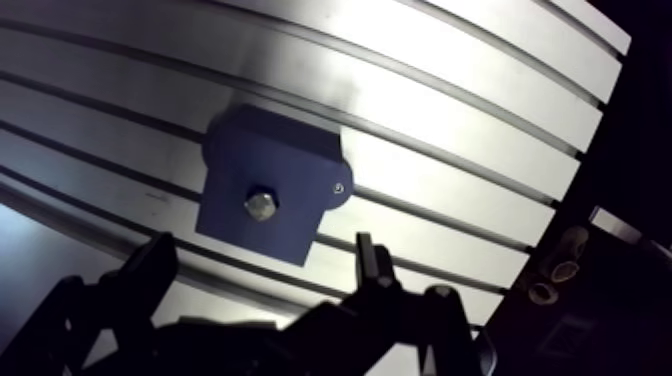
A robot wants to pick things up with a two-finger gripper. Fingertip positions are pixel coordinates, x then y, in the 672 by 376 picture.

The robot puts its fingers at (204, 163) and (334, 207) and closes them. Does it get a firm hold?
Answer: Yes

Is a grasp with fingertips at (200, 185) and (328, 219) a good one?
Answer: Yes

